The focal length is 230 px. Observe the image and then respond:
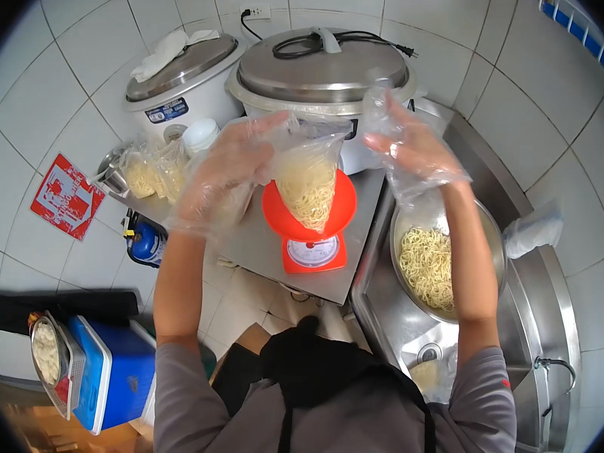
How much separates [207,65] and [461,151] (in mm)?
822

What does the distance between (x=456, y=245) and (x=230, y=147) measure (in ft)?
0.942

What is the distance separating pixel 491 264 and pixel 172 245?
0.379m

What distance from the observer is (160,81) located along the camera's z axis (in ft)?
1.575

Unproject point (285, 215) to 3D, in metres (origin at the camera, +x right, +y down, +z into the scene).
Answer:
(-0.029, -0.018, 0.398)

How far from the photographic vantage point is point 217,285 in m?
1.378

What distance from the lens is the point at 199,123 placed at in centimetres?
57.6

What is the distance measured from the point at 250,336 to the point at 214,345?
0.245 metres

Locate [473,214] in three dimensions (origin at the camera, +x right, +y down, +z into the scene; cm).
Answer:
(19.7, -1.6, 21.4)

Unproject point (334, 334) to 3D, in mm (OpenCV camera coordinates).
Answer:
(185, 613, 1203)

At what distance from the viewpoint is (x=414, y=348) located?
0.755 metres

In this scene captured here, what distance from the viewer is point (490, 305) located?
0.217 meters

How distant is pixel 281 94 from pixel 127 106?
1.686ft

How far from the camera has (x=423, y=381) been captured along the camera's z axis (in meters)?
0.604

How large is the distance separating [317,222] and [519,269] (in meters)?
0.707

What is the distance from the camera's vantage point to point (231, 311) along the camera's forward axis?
129.5 cm

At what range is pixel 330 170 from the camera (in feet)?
1.084

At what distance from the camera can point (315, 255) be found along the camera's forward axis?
0.497 m
